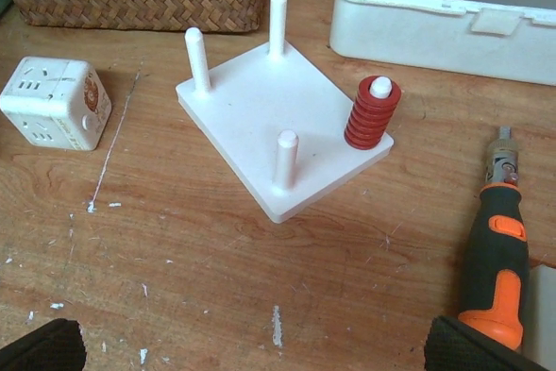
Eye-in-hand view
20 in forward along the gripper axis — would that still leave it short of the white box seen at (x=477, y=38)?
no
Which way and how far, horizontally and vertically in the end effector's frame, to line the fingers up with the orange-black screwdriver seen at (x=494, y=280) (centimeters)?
14.6 cm to the right and 6.7 cm down
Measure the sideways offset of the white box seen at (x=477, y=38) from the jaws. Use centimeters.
18.7 cm to the right
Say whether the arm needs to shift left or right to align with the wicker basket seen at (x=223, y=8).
left
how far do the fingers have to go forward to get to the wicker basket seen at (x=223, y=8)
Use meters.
0.319 m
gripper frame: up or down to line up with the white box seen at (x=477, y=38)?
up
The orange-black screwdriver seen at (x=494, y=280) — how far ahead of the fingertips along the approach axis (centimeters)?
11.1 cm
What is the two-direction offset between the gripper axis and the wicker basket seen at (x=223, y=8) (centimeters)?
3.3 cm to the left and 8.7 cm up
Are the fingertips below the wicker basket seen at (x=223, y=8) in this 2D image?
yes
